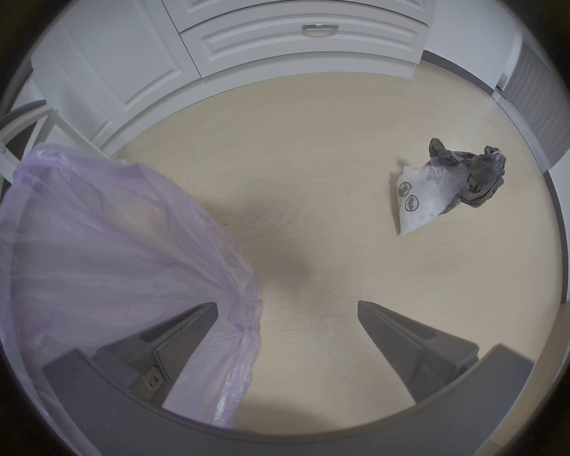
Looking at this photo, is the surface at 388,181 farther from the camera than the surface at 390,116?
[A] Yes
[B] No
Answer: B
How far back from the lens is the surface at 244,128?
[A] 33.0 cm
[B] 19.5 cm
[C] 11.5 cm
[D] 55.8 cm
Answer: A
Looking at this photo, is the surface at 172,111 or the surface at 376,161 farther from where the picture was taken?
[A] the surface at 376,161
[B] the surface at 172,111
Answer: B
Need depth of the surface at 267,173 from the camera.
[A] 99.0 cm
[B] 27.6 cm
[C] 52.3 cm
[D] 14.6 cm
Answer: B
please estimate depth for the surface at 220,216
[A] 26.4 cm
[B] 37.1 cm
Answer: A
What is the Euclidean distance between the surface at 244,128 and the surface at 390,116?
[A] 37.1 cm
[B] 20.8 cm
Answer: A
